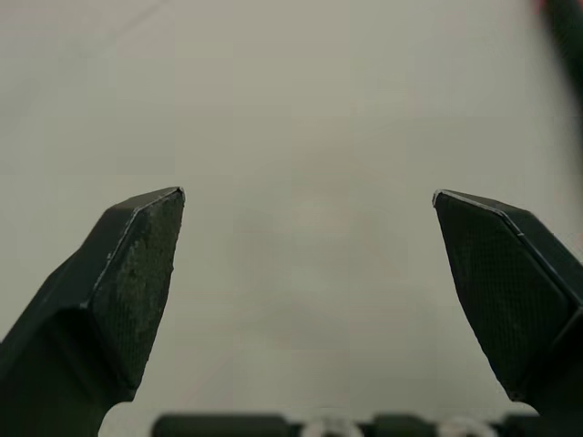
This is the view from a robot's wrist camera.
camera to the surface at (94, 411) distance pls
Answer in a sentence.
The estimated depth of the surface at (94, 411) from the camera is 0.06 m.
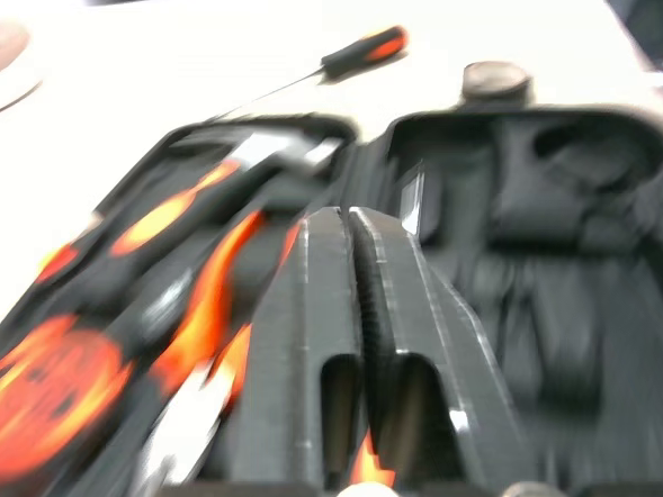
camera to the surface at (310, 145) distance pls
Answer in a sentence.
The estimated depth of the surface at (310, 145) from the camera is 0.25 m.
